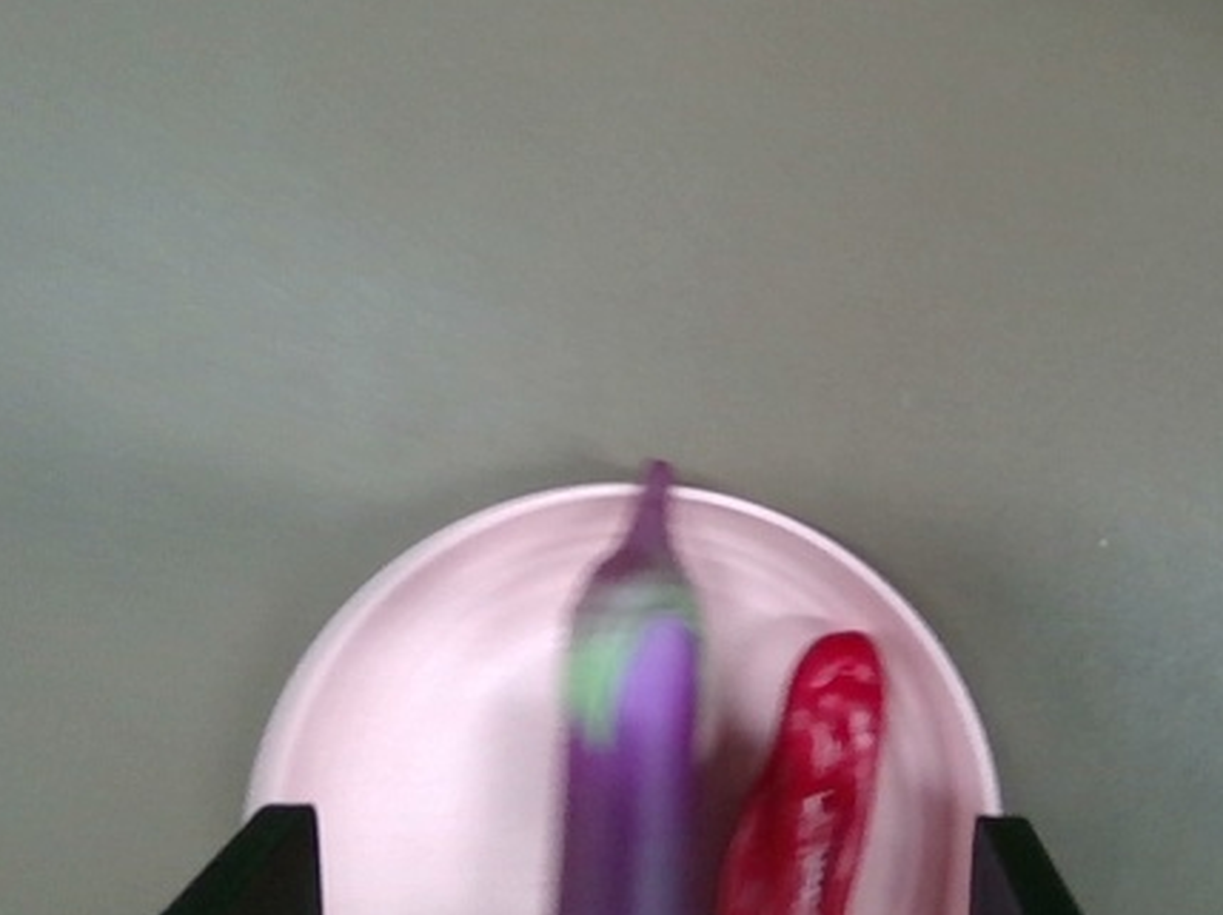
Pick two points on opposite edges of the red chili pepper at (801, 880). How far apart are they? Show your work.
Actual size ≈ 3.4 cm
Endpoints: (723, 878), (857, 883)
Size in pixels = √((857 - 723)² + (883 - 878)²) = 134 px
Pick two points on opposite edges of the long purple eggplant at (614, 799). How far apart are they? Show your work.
Actual size ≈ 3.2 cm
Endpoints: (562, 795), (693, 806)
Size in pixels = √((693 - 562)² + (806 - 795)²) = 131 px
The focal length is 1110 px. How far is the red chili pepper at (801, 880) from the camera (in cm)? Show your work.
Distance from the camera = focal length · actual size / size in pixels = 1110 · 3.4 / 134 = 28.2 cm
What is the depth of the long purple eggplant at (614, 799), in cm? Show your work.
Distance from the camera = focal length · actual size / size in pixels = 1110 · 3.2 / 131 = 27.1 cm
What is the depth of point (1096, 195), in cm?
33.1
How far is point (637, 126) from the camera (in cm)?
32.4
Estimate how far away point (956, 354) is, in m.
0.33
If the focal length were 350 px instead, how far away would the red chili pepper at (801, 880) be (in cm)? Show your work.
Distance from the camera = focal length · actual size / size in pixels = 350 · 3.4 / 134 = 8.9 cm
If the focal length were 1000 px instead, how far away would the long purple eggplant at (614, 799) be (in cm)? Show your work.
Distance from the camera = focal length · actual size / size in pixels = 1000 · 3.2 / 131 = 24.4 cm
